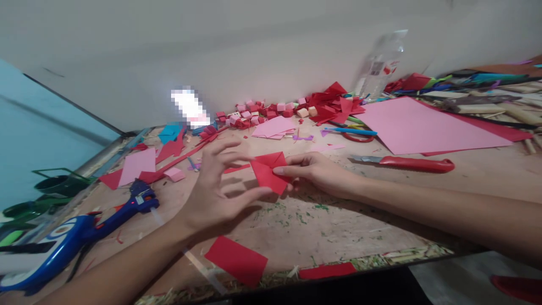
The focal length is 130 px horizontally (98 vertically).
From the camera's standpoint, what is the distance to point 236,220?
0.733 feet

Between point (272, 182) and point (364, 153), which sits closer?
point (272, 182)

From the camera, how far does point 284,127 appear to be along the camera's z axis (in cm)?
42.1

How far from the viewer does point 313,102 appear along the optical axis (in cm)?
48.4

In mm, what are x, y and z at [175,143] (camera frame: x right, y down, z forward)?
(-312, -40, 438)

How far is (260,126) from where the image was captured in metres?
0.448

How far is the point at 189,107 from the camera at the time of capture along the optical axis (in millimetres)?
494

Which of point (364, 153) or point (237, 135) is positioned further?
point (237, 135)

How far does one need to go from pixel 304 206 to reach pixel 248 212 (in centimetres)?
9.7

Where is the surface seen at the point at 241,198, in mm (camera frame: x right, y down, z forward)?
(-36, 76, 168)

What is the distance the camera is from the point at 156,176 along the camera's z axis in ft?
1.053

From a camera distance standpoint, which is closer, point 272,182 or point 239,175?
point 272,182

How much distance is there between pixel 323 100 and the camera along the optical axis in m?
0.468

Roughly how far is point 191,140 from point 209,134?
0.066 metres

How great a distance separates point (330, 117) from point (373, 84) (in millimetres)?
212

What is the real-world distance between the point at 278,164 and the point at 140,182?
31.8 centimetres

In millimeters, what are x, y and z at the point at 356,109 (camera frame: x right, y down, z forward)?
(279, -187, 430)

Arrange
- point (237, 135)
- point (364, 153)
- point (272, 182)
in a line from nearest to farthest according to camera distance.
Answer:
point (272, 182) < point (364, 153) < point (237, 135)

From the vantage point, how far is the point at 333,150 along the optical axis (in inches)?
12.70

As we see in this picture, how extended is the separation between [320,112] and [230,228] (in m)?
0.474

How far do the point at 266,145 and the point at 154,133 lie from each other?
1.623 ft

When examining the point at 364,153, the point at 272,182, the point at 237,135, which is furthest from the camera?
the point at 237,135

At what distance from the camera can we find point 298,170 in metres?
0.200
